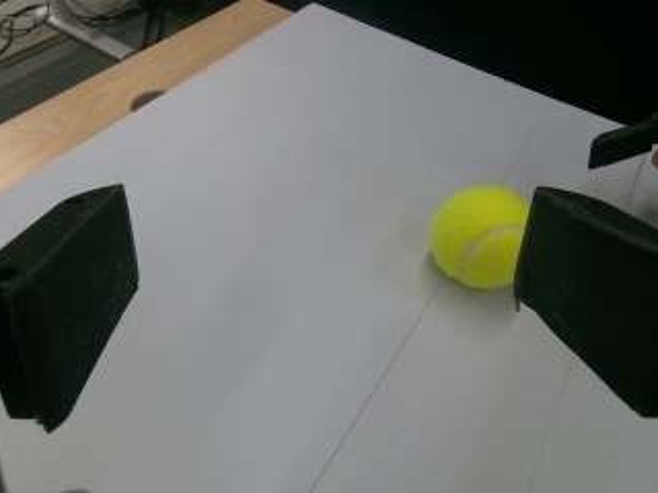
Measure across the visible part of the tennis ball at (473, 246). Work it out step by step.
Actual size ≈ 6.4 cm
Endpoints: (465, 285), (487, 185)
Size in pixels = sqrt((487 - 465)^2 + (285 - 185)^2) = 102 px
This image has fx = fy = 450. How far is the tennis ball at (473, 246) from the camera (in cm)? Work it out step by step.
Depth = focal length * actual size / size in pixels = 450 * 6.4 / 102 = 28.2 cm
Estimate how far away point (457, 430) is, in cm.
24.6
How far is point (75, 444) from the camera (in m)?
0.227
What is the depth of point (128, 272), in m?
0.094
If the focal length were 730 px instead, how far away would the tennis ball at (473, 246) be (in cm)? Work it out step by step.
Depth = focal length * actual size / size in pixels = 730 * 6.4 / 102 = 45.8 cm
